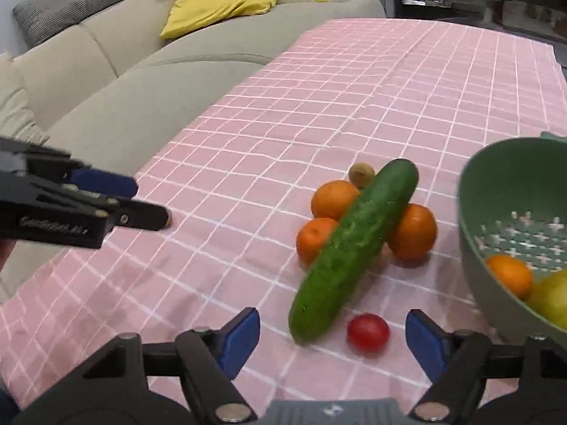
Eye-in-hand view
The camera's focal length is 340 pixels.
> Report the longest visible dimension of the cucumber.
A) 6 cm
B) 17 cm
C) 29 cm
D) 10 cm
B
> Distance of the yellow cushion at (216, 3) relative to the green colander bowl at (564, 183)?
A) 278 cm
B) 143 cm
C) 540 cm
B
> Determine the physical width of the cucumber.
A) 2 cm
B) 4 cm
B
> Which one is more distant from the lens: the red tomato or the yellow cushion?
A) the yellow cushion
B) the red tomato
A
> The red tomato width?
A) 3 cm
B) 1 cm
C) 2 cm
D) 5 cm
A
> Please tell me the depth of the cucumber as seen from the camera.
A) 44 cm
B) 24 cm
B
